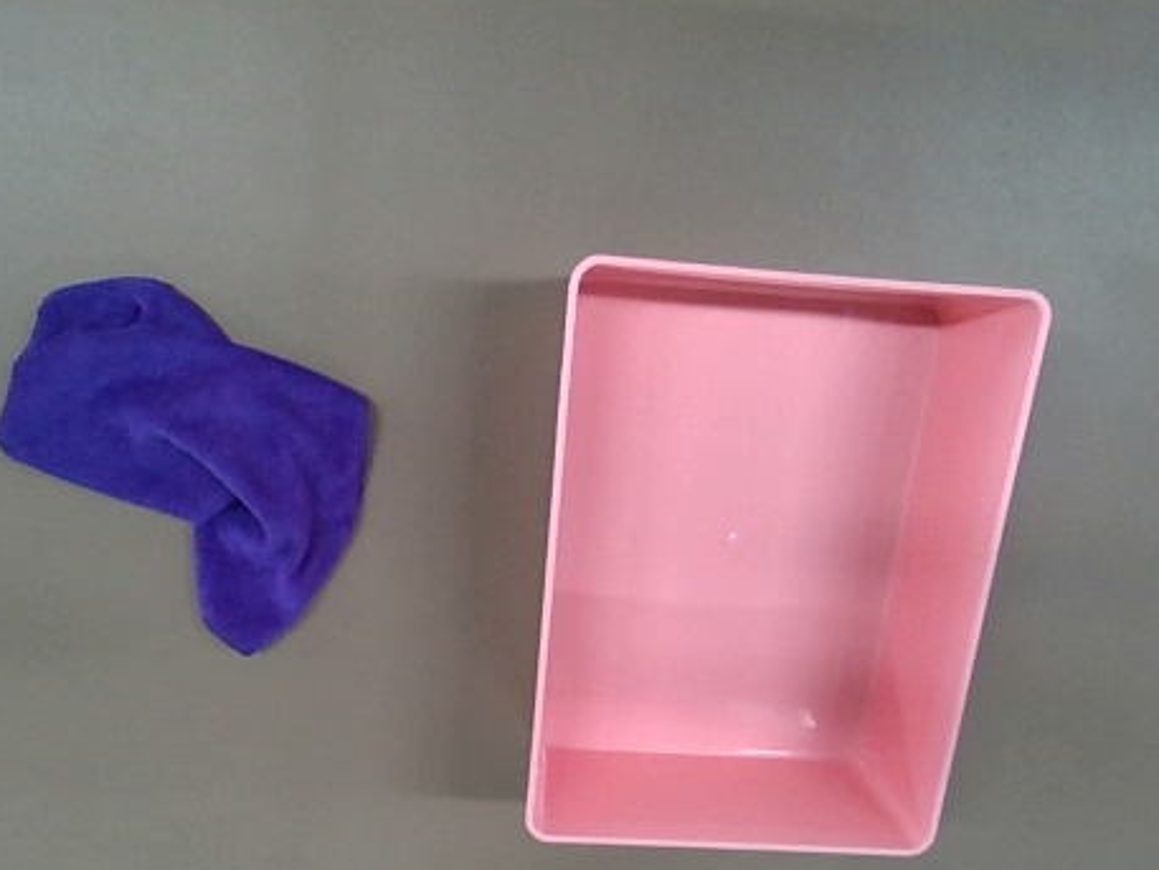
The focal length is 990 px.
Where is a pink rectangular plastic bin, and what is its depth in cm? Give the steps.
Pixel: (787, 450)
Opposite edges: (548, 545), (990, 582)
Apparent size = sqrt((990 - 548)^2 + (582 - 545)^2) = 444 px
True size: about 25.0 cm
Distance from the camera = focal length * true size / apparent size = 990 * 25.0 / 444 = 55.7 cm
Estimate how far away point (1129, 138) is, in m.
0.548
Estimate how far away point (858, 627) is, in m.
0.629
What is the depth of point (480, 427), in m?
0.588
